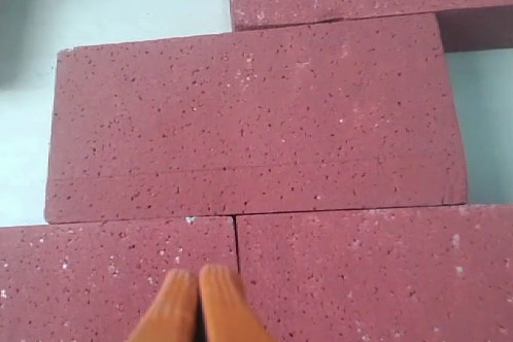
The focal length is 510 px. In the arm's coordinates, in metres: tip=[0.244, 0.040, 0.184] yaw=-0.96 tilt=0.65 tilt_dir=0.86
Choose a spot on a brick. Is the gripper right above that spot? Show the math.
Brick: pixel (401, 306)
Going straight down, the gripper lands at: (249, 310)
Offset right in the image ≈ 0.075 m
Offset up in the image ≈ 0.002 m
Image right, in the arm's axes = (cos(yaw), sin(yaw)) = (cos(-0.96), sin(-0.96)) = (0.574, -0.819)
Image up, in the arm's axes = (-sin(yaw), cos(yaw)) = (0.819, 0.574)
Move = offset right × image right + offset up × image up = 0.075 × (0.574, -0.819) + 0.002 × (0.819, 0.574) = (0.045, -0.060) m
New position = tip + move = (0.244, 0.040) + (0.045, -0.060) = (0.289, -0.020) m
Length of the move = √(0.045² + (-0.060)²) = 0.075 m
Lined up (within 0.02 m)? 0.075 ≥ 0.02, so no
